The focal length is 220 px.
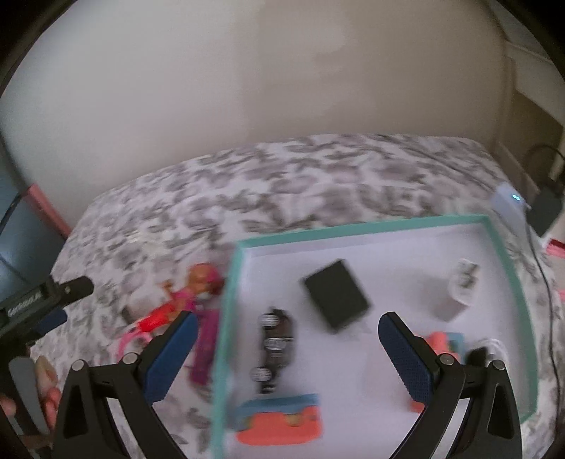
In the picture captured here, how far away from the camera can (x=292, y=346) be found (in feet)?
0.520

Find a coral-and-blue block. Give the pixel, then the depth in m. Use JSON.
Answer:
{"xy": [283, 420], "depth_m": 0.123}

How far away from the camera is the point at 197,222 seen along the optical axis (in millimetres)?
308

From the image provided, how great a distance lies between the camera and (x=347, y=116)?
373mm

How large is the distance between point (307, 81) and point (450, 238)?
370mm

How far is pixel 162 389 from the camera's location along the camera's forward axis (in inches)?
2.38

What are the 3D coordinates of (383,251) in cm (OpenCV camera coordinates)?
(9.9, 0.2, 20.7)

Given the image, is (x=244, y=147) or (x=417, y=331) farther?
(x=244, y=147)

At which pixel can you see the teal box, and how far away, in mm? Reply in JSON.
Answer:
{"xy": [353, 230], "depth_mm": 205}

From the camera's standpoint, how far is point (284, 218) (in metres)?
0.265

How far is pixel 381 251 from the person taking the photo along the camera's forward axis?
20.7 centimetres

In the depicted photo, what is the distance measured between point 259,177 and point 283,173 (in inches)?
1.55

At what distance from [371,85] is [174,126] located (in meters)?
0.457

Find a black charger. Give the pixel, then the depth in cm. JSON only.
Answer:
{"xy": [335, 298], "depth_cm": 16.6}

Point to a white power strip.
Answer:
[509, 201]

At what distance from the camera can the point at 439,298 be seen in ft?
0.537

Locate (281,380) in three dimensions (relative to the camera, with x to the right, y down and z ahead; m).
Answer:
(-0.004, 0.111, 0.160)

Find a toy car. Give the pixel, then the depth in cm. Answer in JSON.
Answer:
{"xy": [275, 344], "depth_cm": 15.3}

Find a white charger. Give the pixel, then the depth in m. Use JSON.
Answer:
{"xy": [463, 290], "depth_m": 0.125}

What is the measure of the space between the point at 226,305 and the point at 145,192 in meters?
0.430

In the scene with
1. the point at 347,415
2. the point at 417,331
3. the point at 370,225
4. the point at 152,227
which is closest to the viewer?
the point at 347,415

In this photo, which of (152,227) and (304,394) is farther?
(152,227)

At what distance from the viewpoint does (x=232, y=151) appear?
1.381 ft
